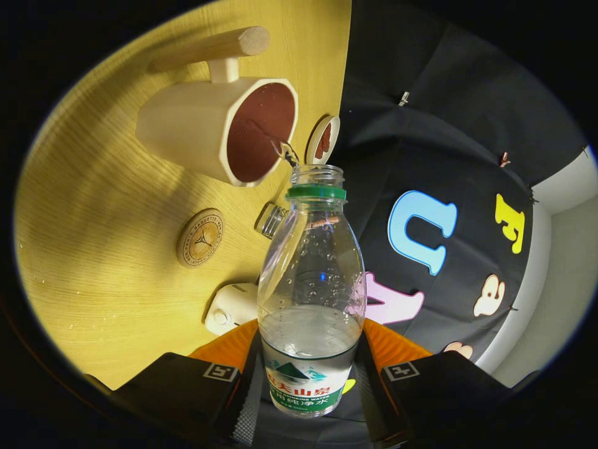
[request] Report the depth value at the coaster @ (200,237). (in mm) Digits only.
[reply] 270
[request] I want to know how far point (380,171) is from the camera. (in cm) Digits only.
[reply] 74.7
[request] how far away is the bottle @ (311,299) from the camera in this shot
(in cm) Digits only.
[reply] 9.1
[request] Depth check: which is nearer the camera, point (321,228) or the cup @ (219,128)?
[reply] cup @ (219,128)
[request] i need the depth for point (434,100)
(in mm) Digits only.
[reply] 613
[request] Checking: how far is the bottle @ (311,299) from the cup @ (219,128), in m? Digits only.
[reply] 0.093
